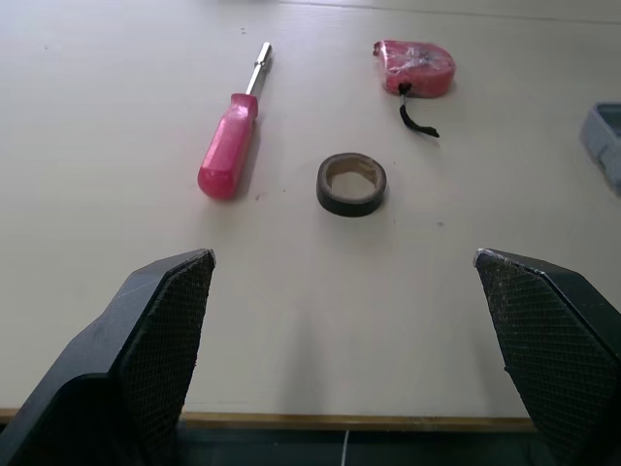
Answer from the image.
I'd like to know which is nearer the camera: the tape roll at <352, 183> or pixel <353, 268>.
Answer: pixel <353, 268>
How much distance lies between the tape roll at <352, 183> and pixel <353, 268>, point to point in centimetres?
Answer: 6.1
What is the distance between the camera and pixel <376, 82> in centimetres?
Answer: 30.2
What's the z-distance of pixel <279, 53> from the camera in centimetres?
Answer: 31.9
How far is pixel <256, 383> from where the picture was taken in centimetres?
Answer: 16.0
